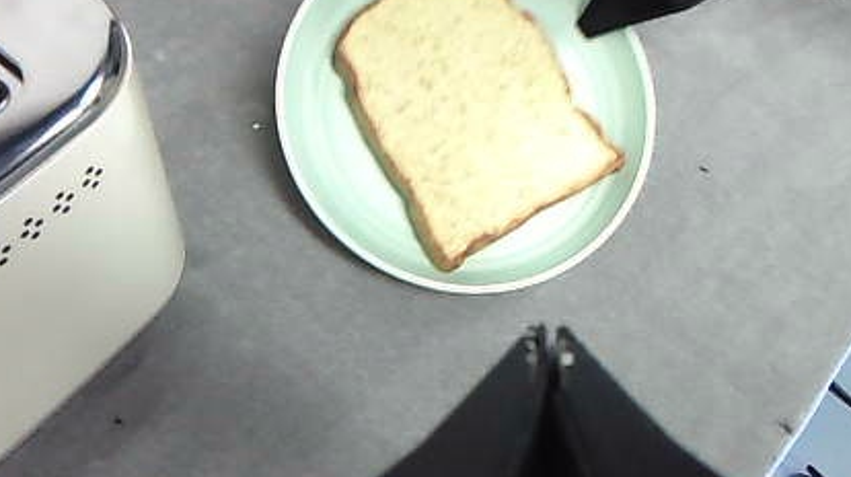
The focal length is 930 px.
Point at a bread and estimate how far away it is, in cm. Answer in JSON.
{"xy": [475, 128], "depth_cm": 52.8}
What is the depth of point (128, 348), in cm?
45.3
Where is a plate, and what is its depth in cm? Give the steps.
Location: (342, 184)
Opposite edges: (276, 107), (652, 107)
Apparent size = 652 − 276 = 376 px
Actual size ≈ 21.4 cm
Depth = focal length × actual size ÷ apparent size = 930 × 21.4 ÷ 376 = 52.9 cm
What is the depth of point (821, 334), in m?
0.527
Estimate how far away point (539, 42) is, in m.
0.567
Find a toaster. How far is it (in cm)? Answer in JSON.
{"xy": [27, 229], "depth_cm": 32.5}
